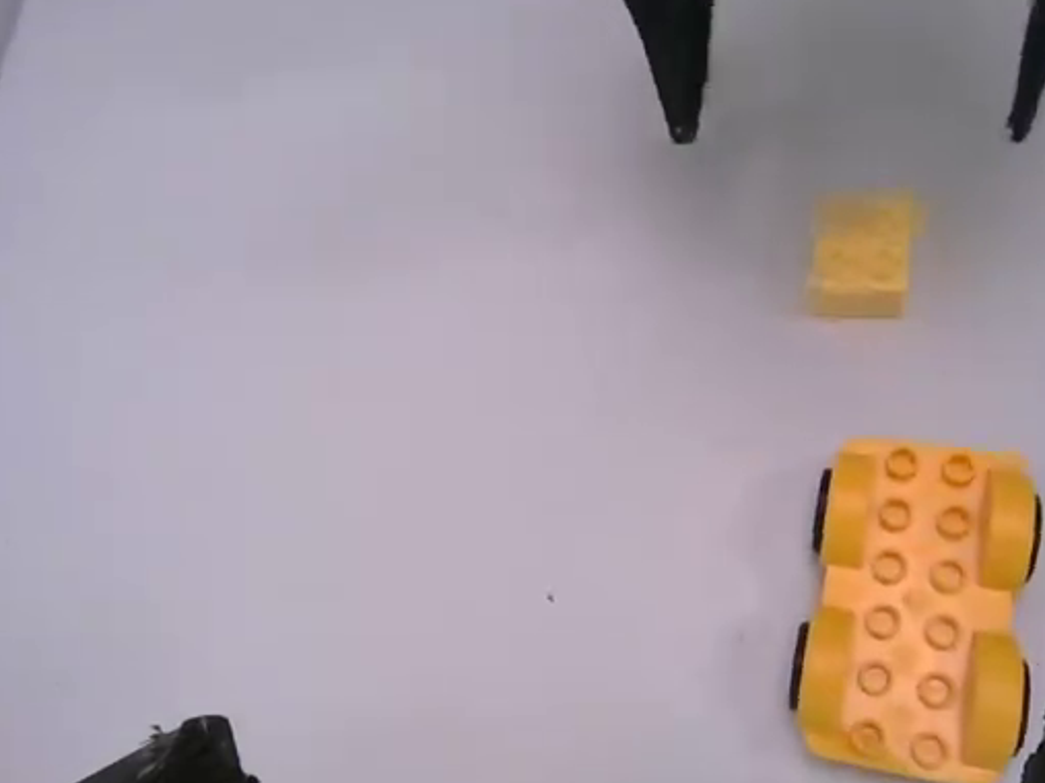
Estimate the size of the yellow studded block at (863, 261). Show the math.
True span ≈ 4.3 cm
Edge pixels: (855, 316), (873, 196)
Span in pixels = √((873 - 855)² + (316 - 196)²) = 121 px
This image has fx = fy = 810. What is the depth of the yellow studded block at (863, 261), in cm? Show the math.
Distance from the camera = focal length · true span / span in pixels = 810 · 4.3 / 121 = 28.8 cm
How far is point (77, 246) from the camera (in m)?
0.392
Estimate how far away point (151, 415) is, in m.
0.342
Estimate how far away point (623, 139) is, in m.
0.331
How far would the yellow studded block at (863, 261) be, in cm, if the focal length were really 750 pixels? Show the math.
Distance from the camera = focal length · true span / span in pixels = 750 · 4.3 / 121 = 26.7 cm
